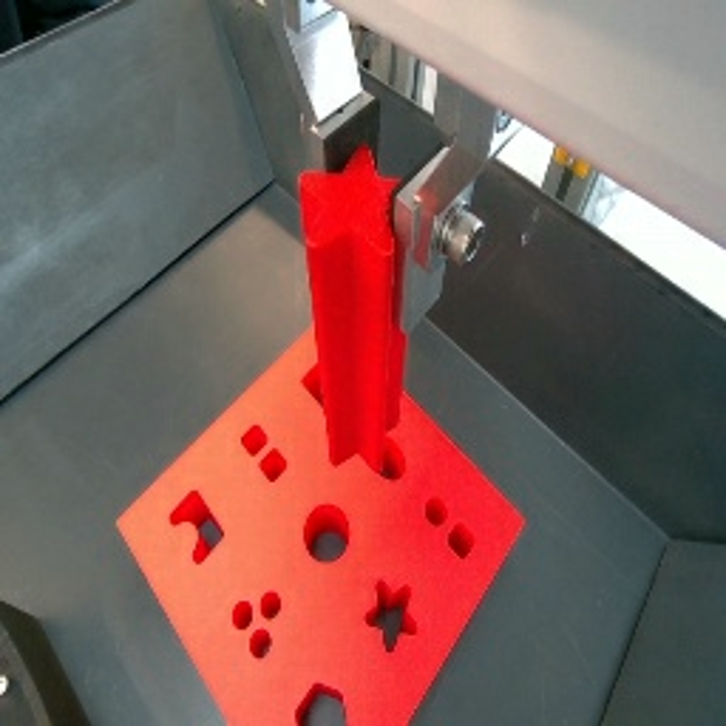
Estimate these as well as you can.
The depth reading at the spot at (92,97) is 45.3 cm.
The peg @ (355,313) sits 13.9 cm from the camera.
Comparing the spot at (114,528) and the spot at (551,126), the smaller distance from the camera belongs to the spot at (551,126).
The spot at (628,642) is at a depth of 36.6 cm.
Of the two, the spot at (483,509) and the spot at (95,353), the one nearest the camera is the spot at (483,509).
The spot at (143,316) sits 49.5 cm from the camera.
